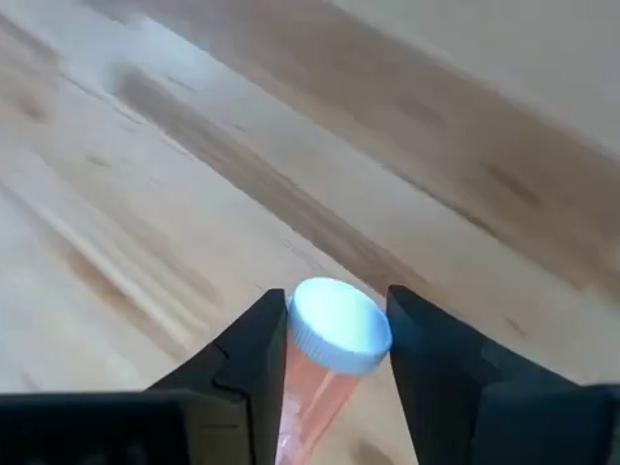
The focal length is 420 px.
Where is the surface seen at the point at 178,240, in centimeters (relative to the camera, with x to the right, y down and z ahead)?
(-6.6, 0.4, 20.9)

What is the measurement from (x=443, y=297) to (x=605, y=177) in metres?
0.068

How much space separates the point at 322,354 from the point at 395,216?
0.088 metres

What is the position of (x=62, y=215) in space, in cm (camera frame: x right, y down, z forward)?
(-14.5, -1.0, 23.9)

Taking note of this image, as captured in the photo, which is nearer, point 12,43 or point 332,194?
point 332,194

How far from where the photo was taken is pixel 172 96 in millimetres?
202

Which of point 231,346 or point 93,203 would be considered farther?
point 93,203

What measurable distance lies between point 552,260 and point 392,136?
0.240 feet

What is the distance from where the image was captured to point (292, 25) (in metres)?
0.176

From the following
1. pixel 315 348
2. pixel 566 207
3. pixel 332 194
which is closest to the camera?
pixel 315 348

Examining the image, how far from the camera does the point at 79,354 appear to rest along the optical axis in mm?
245

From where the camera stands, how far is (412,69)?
0.160m

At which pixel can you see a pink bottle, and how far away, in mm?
[324,355], 92 mm

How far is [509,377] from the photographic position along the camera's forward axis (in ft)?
0.202

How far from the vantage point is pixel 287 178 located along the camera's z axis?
0.183m

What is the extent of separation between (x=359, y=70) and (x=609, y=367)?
14.1 cm

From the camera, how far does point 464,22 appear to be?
0.152 meters

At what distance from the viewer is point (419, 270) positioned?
166 mm
